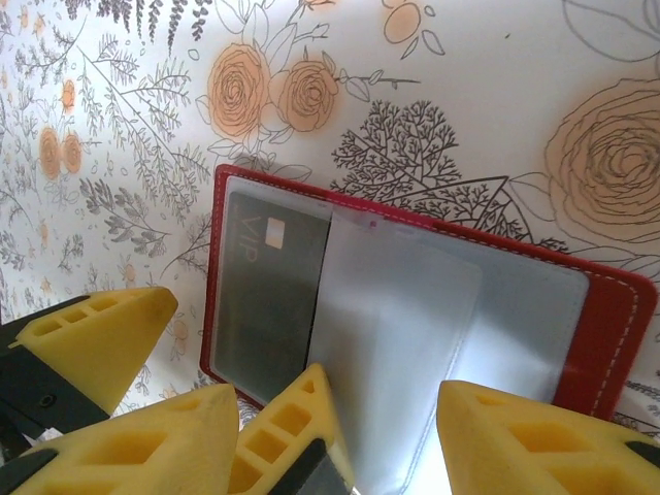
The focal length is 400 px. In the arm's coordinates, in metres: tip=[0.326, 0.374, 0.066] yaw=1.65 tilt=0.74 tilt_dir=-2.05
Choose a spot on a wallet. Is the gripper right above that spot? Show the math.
Wallet: pixel (406, 301)
Where the gripper would land: (421, 350)
Offset right in the image ≈ -0.005 m
Offset up in the image ≈ 0.015 m
Image right, in the arm's axes = (cos(yaw), sin(yaw)) = (cos(1.65), sin(1.65)) = (-0.079, 0.997)
Image up, in the arm's axes = (-sin(yaw), cos(yaw)) = (-0.997, -0.079)
Move = offset right · image right + offset up · image up = -0.005 · (-0.079, 0.997) + 0.015 · (-0.997, -0.079) = (-0.015, -0.006) m
Goal = tip + move = (0.326, 0.374) + (-0.015, -0.006) = (0.311, 0.368) m
Distance to move = √((-0.015)² + (-0.006)²) = 0.016 m
Lined up (within 0.02 m)? 0.016 < 0.02, so yes
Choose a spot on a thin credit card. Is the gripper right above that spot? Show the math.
Thin credit card: pixel (273, 248)
Where the gripper would land: (421, 350)
Offset right in the image ≈ -0.062 m
Offset up in the image ≈ 0.031 m
Image right, in the arm's axes = (cos(yaw), sin(yaw)) = (cos(1.65), sin(1.65)) = (-0.079, 0.997)
Image up, in the arm's axes = (-sin(yaw), cos(yaw)) = (-0.997, -0.079)
Move = offset right · image right + offset up · image up = -0.062 · (-0.079, 0.997) + 0.031 · (-0.997, -0.079) = (-0.026, -0.064) m
Goal = tip + move = (0.326, 0.374) + (-0.026, -0.064) = (0.300, 0.310) m
Distance to move = √((-0.026)² + (-0.064)²) = 0.069 m
Lined up (within 0.02 m)? 0.069 ≥ 0.02, so no
